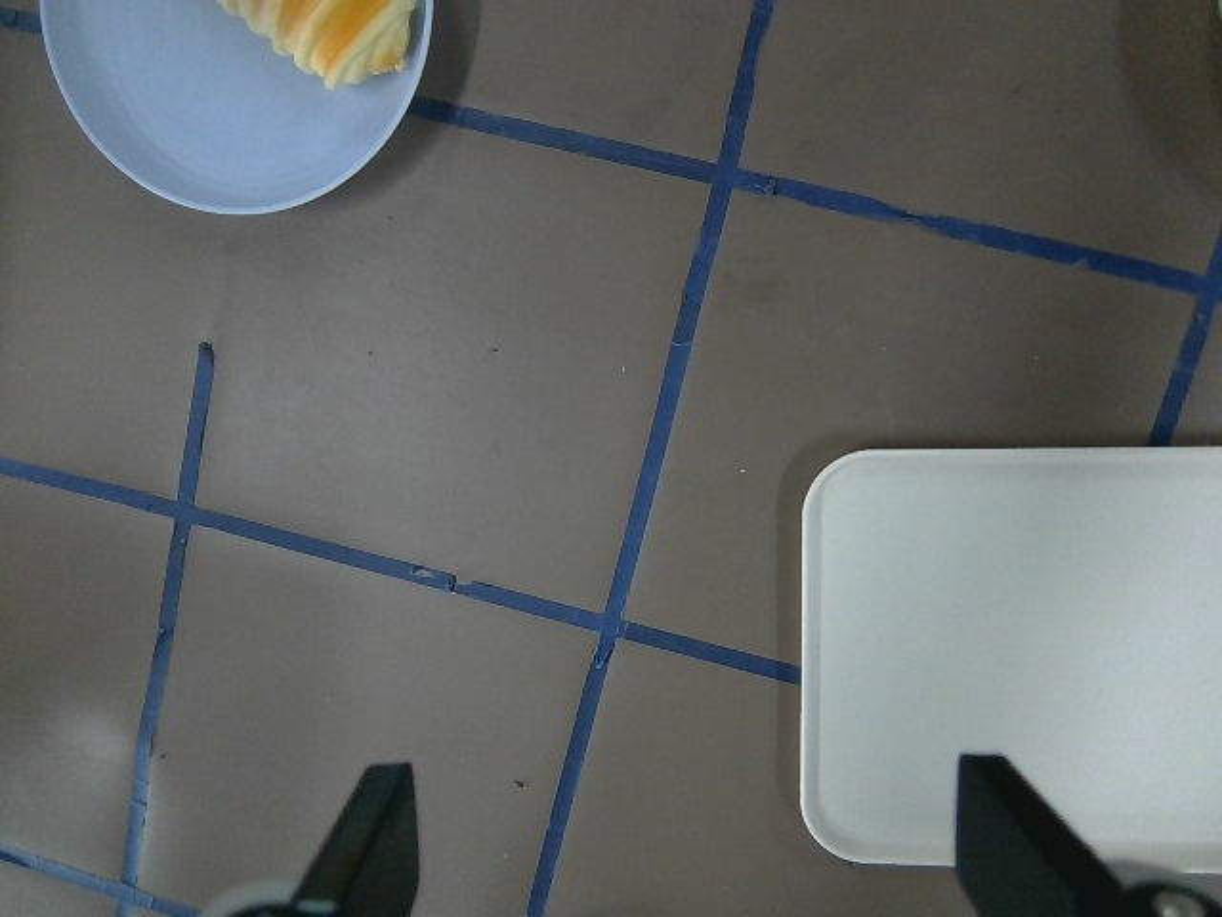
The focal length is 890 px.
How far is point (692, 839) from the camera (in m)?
0.489
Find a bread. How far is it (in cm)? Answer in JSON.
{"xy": [340, 39], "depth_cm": 40.7}
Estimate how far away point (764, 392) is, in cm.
44.9
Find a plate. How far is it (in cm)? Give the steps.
Position in the image: (210, 119)
Endpoints: (69, 106), (405, 106)
Size in pixels = 405 - 69 = 336 px
Real size ≈ 17.3 cm
Depth = focal length × real size / size in pixels = 890 × 17.3 / 336 = 45.8 cm
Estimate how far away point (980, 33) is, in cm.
41.4
